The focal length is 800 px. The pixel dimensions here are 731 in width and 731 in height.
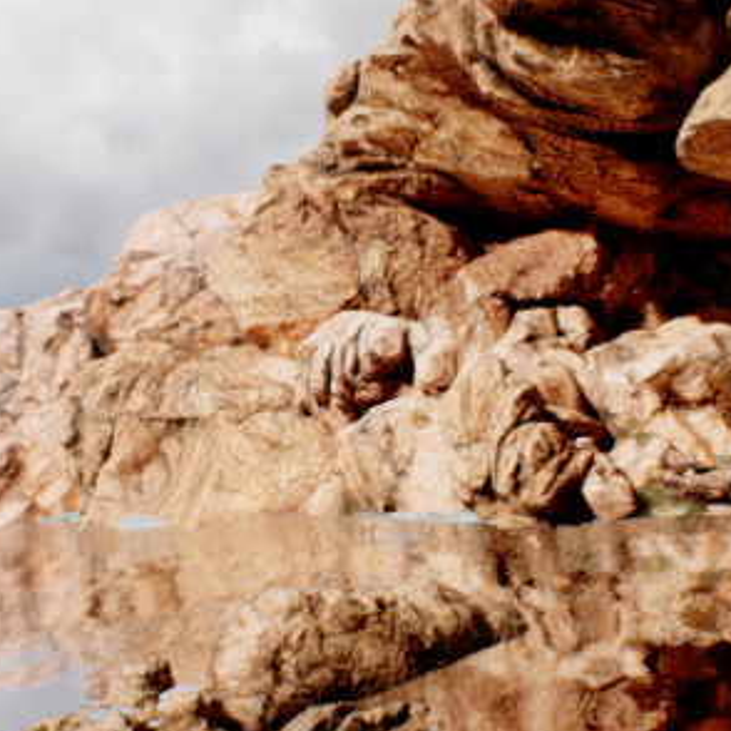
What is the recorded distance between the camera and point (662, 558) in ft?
95.4

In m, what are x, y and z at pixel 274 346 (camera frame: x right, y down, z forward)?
(-8.11, -1.57, 69.21)

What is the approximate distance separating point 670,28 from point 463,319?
19856 mm

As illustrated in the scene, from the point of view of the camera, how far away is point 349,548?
38.8 metres

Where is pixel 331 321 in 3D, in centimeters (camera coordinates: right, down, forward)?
(-272, -326, 6061)

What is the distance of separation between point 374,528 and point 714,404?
1897 cm

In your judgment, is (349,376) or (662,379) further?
(349,376)

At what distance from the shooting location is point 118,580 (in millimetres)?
38119

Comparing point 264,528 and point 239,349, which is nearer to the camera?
point 264,528

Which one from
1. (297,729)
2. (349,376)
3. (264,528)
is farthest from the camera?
(349,376)

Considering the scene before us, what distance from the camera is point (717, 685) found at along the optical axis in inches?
682

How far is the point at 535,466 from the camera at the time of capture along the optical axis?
36876 millimetres

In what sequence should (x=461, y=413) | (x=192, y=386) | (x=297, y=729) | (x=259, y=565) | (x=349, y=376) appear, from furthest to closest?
(x=192, y=386)
(x=349, y=376)
(x=461, y=413)
(x=259, y=565)
(x=297, y=729)

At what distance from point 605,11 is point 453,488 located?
24.4 m

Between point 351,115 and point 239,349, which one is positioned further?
point 239,349

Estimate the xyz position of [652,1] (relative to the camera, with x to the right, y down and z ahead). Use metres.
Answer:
(12.46, -15.93, 35.88)

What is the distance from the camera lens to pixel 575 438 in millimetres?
41643

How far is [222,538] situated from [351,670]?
96.9 feet

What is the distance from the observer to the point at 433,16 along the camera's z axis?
47800 millimetres

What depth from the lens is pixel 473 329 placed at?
4848 cm

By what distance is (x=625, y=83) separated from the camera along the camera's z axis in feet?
128

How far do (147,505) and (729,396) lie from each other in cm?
4156

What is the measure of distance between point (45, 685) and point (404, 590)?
1102 centimetres
